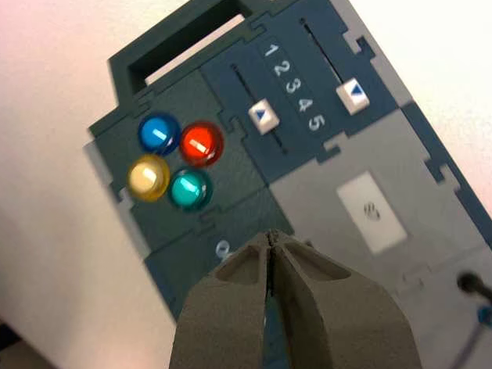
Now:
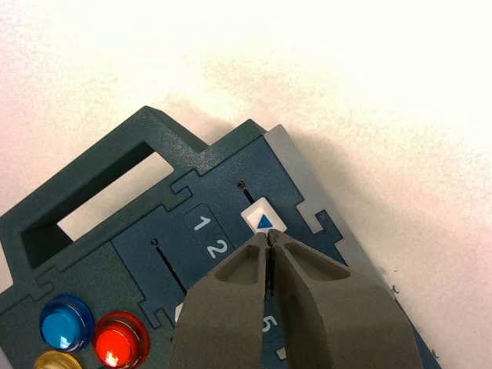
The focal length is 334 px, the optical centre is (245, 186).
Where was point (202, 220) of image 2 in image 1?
[272, 47]
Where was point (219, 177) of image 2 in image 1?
[286, 16]
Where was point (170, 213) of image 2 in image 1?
[247, 44]
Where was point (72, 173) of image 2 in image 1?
[173, 20]
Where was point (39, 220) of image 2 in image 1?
[145, 55]
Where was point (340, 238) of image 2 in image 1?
[374, 55]
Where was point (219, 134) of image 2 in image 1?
hidden
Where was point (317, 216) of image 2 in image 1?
[357, 41]
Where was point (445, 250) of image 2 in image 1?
[451, 122]
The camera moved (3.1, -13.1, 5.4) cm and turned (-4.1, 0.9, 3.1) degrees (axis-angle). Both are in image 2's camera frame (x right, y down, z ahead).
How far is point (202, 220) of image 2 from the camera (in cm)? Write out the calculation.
Match in image 1: (272, 47)
Lens distortion: small
Without the rotation = (272, 47) rotated by (4.1, -0.9, -3.1) degrees = (259, 17)
Parallax in y = 17 - 220 = -203 px
Pixels from centre = 17 - 186 = -169 px
Depth = (focal length * move down - pixels from centre * move ahead) / parallax = (334 * (-13.1) - (-169) * 5.4) / (-203) = (-4375.4 - (-912.6)) / (-203) = -3462.8 / (-203) = 17.1 cm
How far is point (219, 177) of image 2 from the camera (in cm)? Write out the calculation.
Match in image 1: (286, 16)
Lens distortion: small
Without the rotation = (286, 16) rotated by (4.1, -0.9, -3.1) degrees = (272, -17)
Parallax in y = -17 - 177 = -194 px
Pixels from centre = -17 - 186 = -203 px
Depth = (focal length * move down - pixels from centre * move ahead) / parallax = (334 * (-13.1) - (-203) * 5.4) / (-194) = (-4375.4 - (-1096.2)) / (-194) = -3279.2 / (-194) = 16.9 cm
